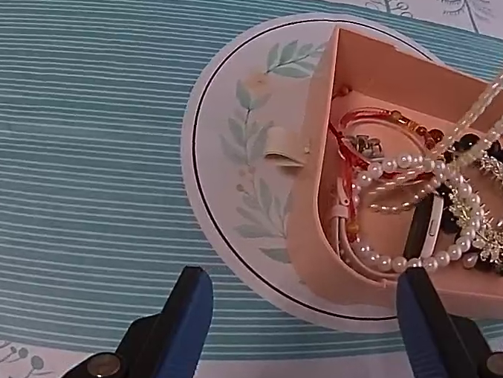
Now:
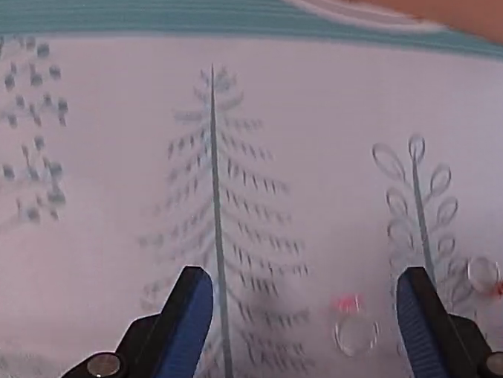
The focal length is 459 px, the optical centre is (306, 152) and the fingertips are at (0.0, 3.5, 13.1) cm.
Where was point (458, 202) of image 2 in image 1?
out of view
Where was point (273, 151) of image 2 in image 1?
out of view
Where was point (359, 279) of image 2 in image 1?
out of view
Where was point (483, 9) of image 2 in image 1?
[481, 313]
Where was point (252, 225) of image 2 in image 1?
out of view
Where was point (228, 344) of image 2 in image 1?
out of view
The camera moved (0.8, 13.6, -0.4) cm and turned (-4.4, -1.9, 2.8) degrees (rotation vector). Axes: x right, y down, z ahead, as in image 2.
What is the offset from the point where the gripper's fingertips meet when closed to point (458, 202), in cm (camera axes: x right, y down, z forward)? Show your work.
In image 1: out of view, so can't triangulate
Depth ≈ 19.8 cm
Right of the camera ≈ 6.8 cm
Down from the camera ≈ 2.2 cm
Offset = (right, down, depth) - fingertips = (6.8, 2.2, 19.8) - (0.0, 3.5, 13.1) = (6.8, -1.3, 6.7) cm
Between the fingers? no
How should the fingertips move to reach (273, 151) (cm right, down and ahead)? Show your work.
In image 1: out of view, so can't triangulate
Depth ≈ 18.8 cm
Right of the camera = (x - centre x) × depth / focal length = (273 - 306) × 18.8 / 459 = -1.4 cm
Down from the camera = (y - centre y) × depth / focal length = (151 - 152) × 18.8 / 459 = 0.0 cm
Offset = (right, down, depth) - fingertips = (-1.4, 0.0, 18.8) - (0.0, 3.5, 13.1) = (-1.4, -3.5, 5.7) cm
Between the fingers? no
